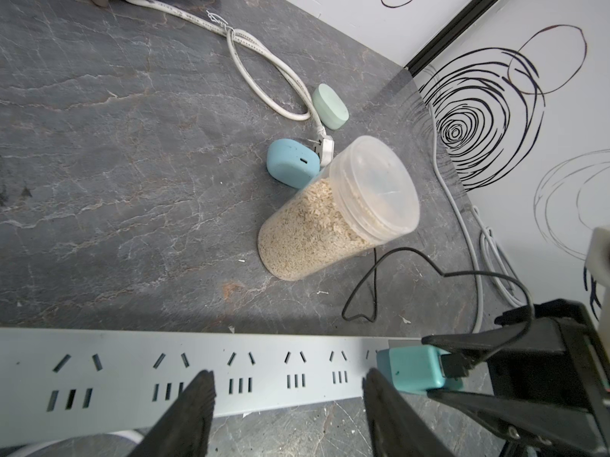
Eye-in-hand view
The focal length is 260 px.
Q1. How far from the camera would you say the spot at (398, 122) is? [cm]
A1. Close to 54.7 cm.

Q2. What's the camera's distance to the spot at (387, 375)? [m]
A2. The camera is 0.211 m from the spot at (387, 375).

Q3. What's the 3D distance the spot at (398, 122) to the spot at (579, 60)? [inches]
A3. 13.9 in

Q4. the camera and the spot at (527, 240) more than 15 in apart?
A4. yes

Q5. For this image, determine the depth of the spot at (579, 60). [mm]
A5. The camera is 538 mm from the spot at (579, 60).

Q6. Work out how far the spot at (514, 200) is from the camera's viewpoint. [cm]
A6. 62.2 cm.

